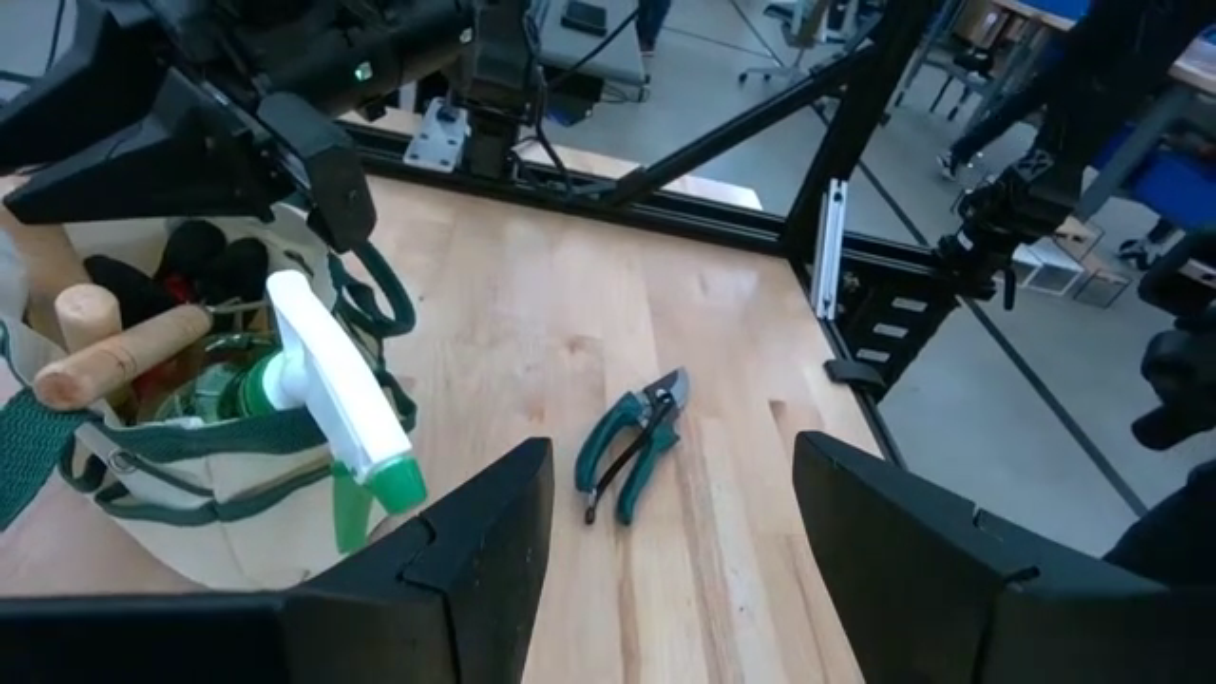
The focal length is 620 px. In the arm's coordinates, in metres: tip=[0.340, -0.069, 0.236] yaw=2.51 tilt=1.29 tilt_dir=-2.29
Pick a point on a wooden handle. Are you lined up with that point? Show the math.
Wooden handle: pixel (116, 360)
Going straight down, the gripper lands: below the image
Gap right in the image ≈ -0.155 m
Gap up in the image ≈ 0.081 m
Image right, in the arm's axes = (cos(yaw), sin(yaw)) = (cos(2.51), sin(2.51)) = (-0.807, 0.590)
Image up, in the arm's axes = (-sin(yaw), cos(yaw)) = (-0.590, -0.807)
Move = gap right * image right + gap up * image up = -0.155 * (-0.807, 0.590) + 0.081 * (-0.590, -0.807) = (0.077, -0.157) m
New position = tip + move = (0.340, -0.069) + (0.077, -0.157) = (0.417, -0.226) m
Length of the move = sqrt(0.077^2 + (-0.157)^2) = 0.175 m
Lined up (within 0.02 m)? 0.175 >= 0.02, so no
